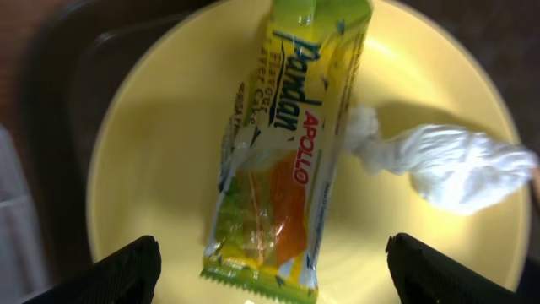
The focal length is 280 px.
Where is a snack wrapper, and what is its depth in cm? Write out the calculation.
Location: (288, 123)
Endpoints: (226, 131), (339, 153)
Span in the image = √((339 − 226)² + (153 − 131)²) = 115 px
Physical span ≈ 5.4 cm
Distance = focal length × physical span / span in the image = 280 × 5.4 / 115 = 13.1 cm
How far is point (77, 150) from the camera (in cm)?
13.8
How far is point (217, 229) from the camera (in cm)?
12.6
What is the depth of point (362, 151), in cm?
13.2
